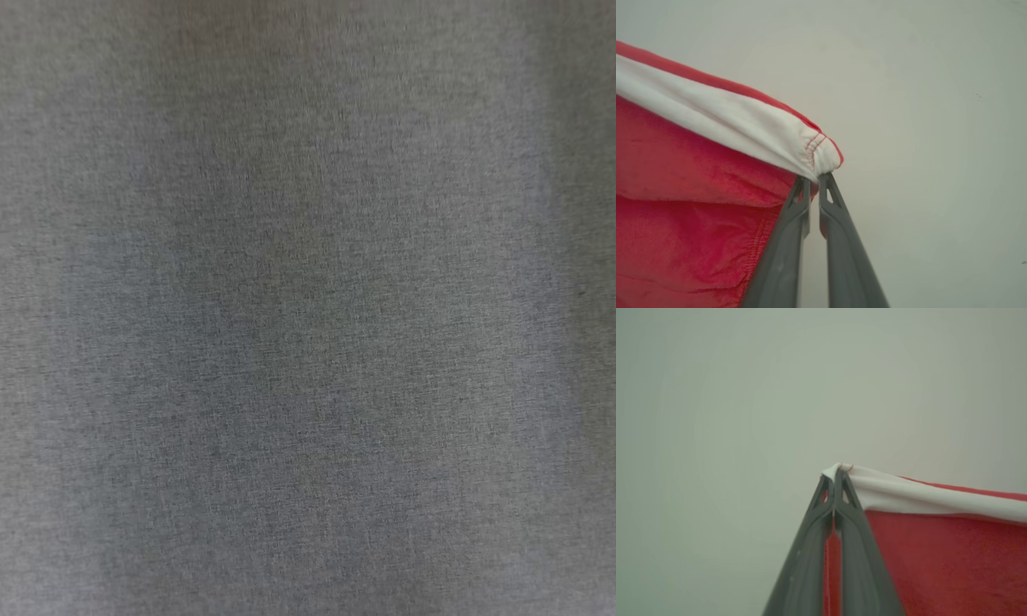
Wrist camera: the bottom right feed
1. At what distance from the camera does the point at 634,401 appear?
0.269 m
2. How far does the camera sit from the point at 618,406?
0.270 m
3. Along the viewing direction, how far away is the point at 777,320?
0.277 m
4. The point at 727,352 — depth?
0.279 m
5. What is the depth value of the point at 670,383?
0.272 m
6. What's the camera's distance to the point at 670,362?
0.272 m
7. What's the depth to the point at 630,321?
0.267 m
